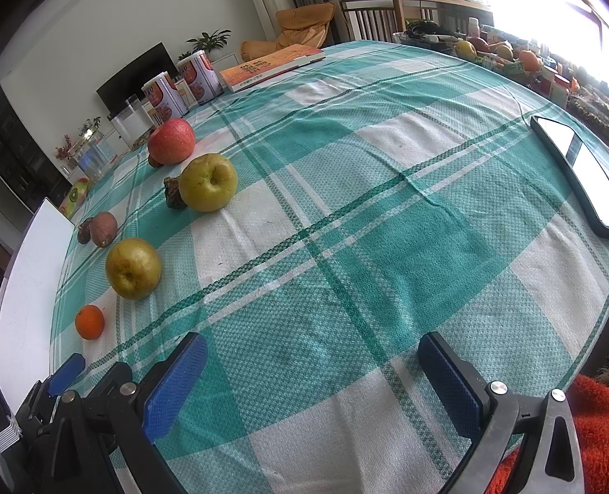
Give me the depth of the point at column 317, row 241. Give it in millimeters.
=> 157
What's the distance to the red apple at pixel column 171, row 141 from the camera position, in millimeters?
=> 262
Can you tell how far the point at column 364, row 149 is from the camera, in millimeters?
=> 198
